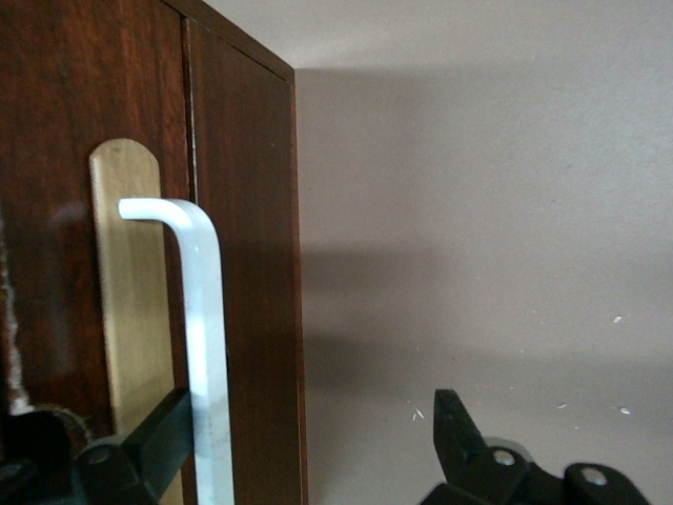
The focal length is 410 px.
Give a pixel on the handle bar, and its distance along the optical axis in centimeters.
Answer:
(205,317), 13.2 centimeters

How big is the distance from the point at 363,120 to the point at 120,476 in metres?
0.228

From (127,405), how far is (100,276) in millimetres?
44

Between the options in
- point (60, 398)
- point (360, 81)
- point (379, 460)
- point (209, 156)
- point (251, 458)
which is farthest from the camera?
point (379, 460)

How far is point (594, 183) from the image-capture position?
0.739ft

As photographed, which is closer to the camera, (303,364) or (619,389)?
(619,389)

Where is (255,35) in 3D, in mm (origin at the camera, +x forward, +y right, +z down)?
(280, -59, -153)

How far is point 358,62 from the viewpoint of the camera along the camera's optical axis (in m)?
0.259

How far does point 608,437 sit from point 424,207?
174 mm

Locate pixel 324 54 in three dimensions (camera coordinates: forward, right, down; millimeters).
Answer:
(266, -10, -133)

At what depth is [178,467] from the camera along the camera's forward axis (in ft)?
0.443

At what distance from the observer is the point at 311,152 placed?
277 mm

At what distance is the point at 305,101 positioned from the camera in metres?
0.274

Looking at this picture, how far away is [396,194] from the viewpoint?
261mm

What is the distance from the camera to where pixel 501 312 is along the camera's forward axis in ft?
0.818

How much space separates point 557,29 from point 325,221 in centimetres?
17.4

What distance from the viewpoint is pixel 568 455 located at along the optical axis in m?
0.246

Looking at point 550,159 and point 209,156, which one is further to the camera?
point 550,159
